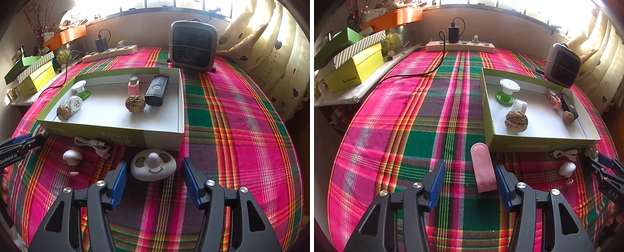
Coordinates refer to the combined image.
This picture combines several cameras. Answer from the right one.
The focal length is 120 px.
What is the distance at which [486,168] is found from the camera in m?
0.107

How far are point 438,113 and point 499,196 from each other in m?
0.135

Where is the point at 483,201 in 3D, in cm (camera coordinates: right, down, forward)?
(1.4, 7.0, 10.5)

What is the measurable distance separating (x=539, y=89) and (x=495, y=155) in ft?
0.616

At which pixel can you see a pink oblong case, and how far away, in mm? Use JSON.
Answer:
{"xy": [484, 168], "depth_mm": 107}

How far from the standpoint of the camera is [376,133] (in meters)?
0.138

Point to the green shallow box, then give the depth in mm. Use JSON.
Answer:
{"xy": [527, 144], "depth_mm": 119}

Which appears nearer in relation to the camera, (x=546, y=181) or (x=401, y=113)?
(x=546, y=181)

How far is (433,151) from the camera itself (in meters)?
0.134

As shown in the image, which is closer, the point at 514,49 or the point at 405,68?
the point at 405,68

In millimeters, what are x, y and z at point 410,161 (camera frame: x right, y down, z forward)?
(-67, 34, 123)

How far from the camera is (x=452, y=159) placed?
130mm

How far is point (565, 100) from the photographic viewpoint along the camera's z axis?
19.2 centimetres

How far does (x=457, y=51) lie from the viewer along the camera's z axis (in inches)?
13.74

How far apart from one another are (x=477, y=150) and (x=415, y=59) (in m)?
0.359

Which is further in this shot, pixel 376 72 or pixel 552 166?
pixel 376 72

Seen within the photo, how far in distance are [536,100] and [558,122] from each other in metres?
0.061

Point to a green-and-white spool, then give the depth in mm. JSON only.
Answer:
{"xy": [508, 90], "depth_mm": 163}

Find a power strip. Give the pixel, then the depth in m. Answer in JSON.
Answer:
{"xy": [460, 46], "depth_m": 0.347}

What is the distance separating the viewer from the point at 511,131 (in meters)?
0.154

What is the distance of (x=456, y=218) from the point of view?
3.67 inches
